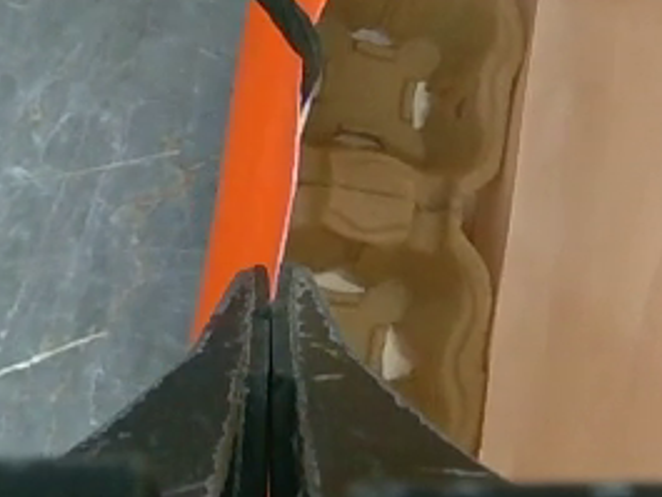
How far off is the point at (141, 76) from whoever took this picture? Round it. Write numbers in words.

forty-six centimetres

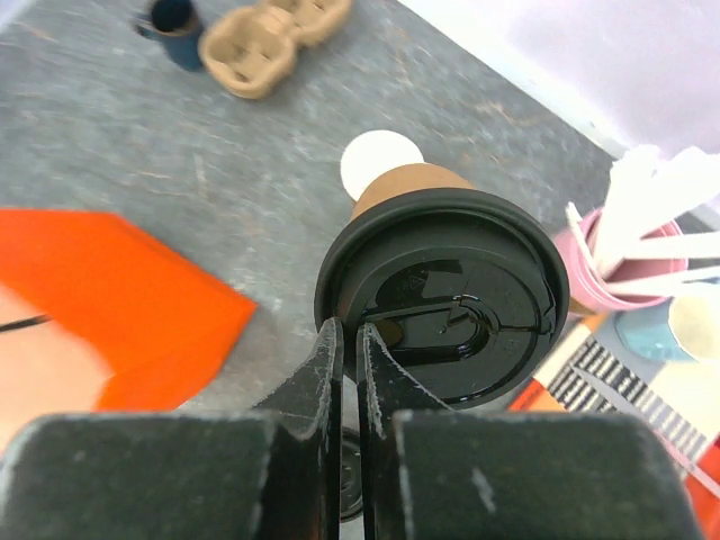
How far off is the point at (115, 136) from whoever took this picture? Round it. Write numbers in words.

sixty centimetres

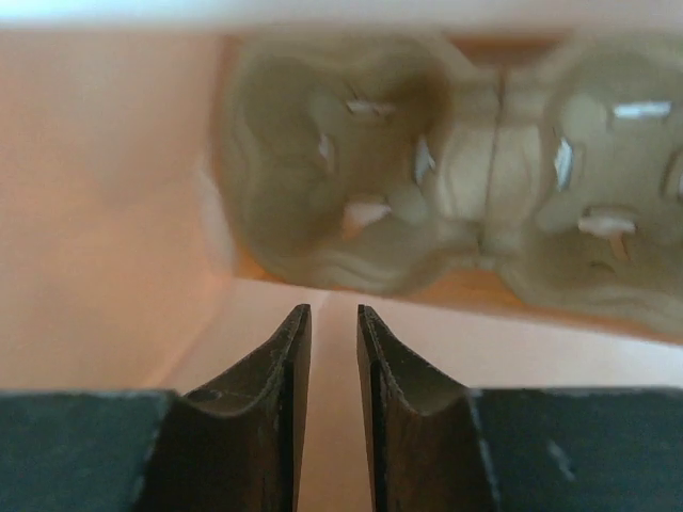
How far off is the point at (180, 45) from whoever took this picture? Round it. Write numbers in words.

eighteen centimetres

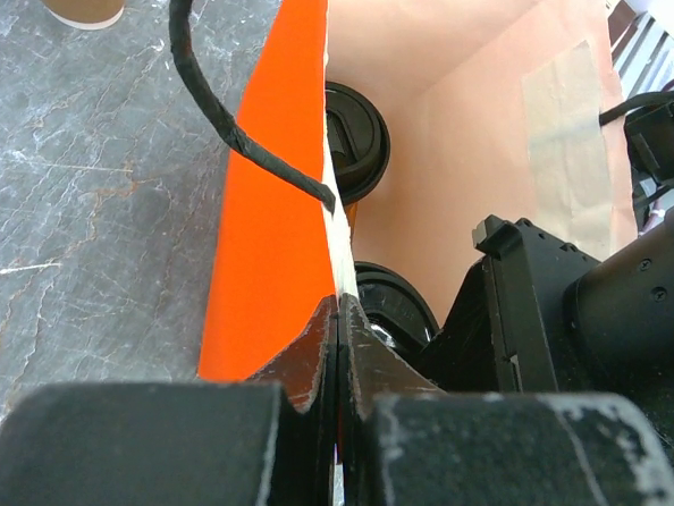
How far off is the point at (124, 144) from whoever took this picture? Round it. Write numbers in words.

thirty-six centimetres

